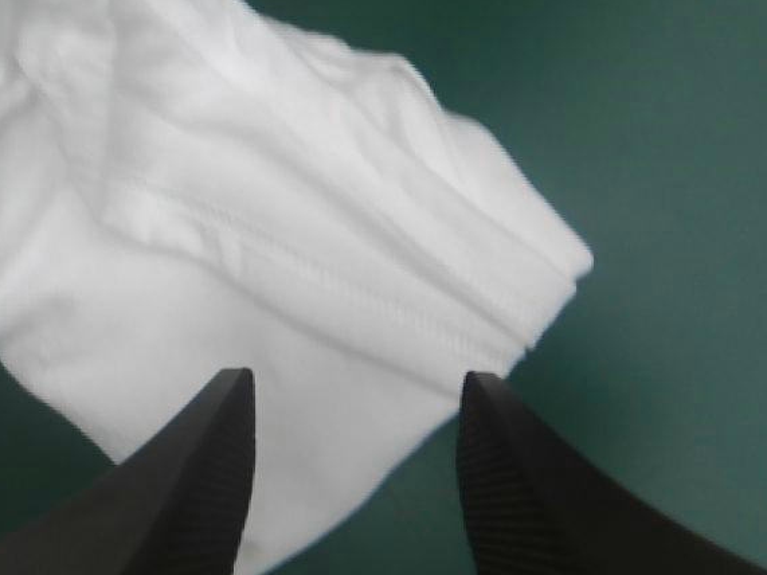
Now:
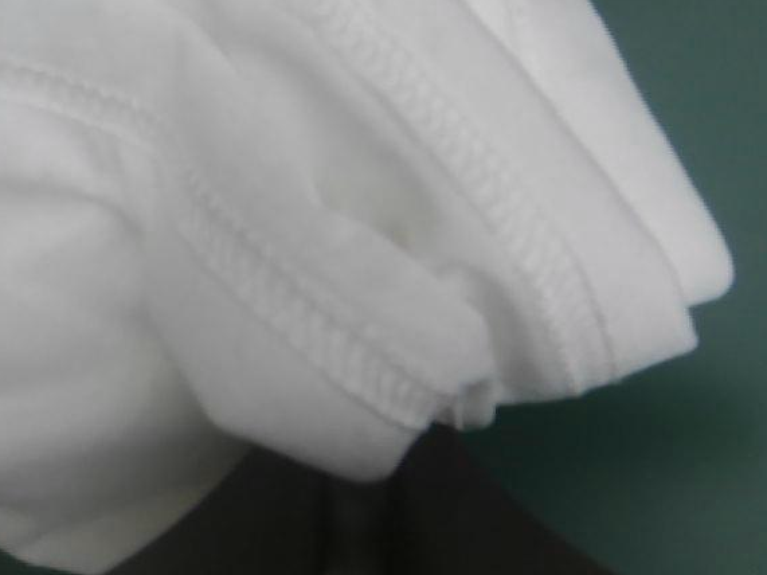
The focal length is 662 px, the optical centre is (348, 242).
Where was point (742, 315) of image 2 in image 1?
[681, 406]
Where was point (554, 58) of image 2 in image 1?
[565, 254]
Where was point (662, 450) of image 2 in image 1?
[638, 490]
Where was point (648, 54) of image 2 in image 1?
[618, 252]
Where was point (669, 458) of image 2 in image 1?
[643, 495]
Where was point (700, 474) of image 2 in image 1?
[662, 506]
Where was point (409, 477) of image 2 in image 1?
on the gripper
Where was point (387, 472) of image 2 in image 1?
on the gripper
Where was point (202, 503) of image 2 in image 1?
on the gripper
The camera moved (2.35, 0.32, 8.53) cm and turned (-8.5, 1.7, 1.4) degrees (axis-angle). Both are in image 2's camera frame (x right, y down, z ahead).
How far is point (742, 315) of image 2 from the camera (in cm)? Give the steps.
Match in image 1: (681, 406)
Lens distortion: small
Without the rotation = (681, 406) rotated by (8.5, -1.7, -1.4) degrees = (652, 296)
Disparity in x = 652 - 742 = -90 px
Pixels from centre = 652 - 348 = 304 px
Depth = (focal length * move right - pixels from centre * move ahead) / disparity = (662 * 2.35 - 304 * 8.53) / (-90) = (1555.7 - 2593.12) / (-90) = -1037.42 / (-90) = 11.5 cm
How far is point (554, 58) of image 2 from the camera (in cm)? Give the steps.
Match in image 1: (565, 254)
Lens distortion: small
Without the rotation = (565, 254) rotated by (8.5, -1.7, -1.4) degrees = (544, 151)
Disparity in y = 151 - 58 = 93 px
Pixels from centre = 151 - 242 = -91 px
Depth = (focal length * move down - pixels from centre * move ahead) / disparity = (662 * 0.32 - (-91) * 8.53) / 93 = (211.84 - (-776.23)) / 93 = 988.07 / 93 = 10.6 cm
